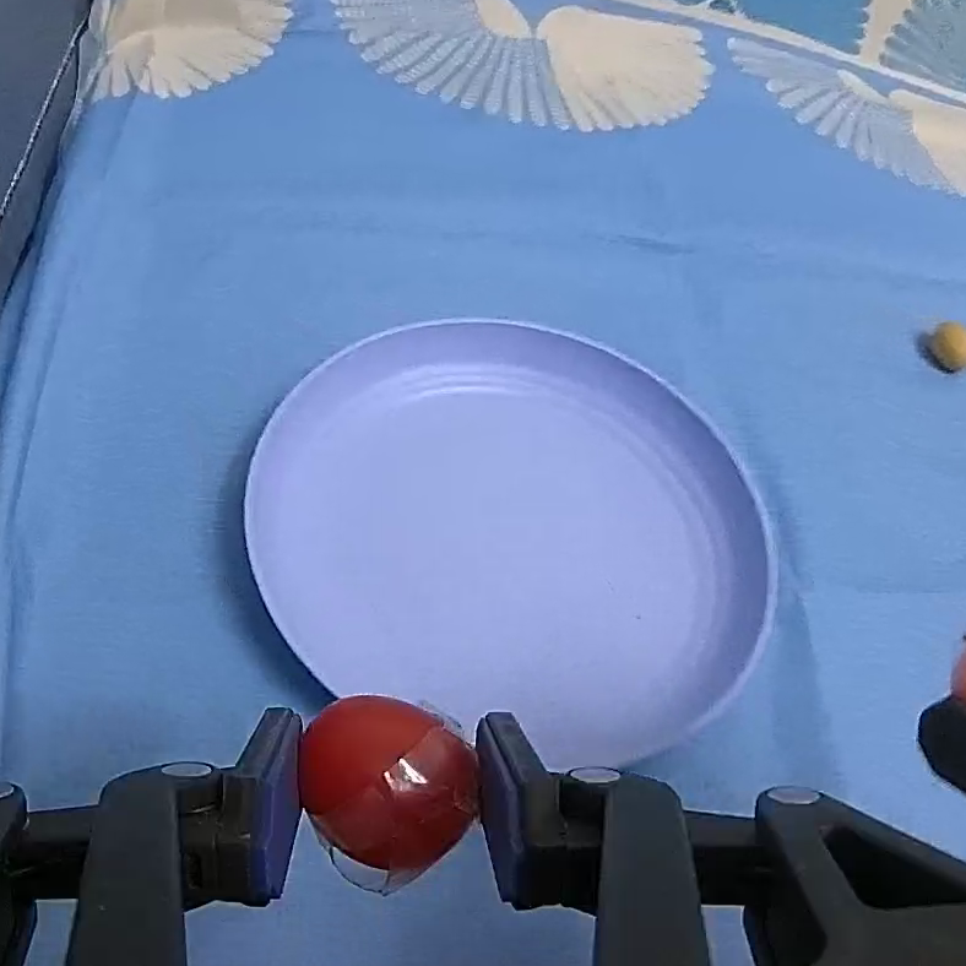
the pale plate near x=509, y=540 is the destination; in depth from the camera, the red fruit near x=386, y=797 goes farther
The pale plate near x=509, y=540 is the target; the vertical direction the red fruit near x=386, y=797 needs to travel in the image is up.
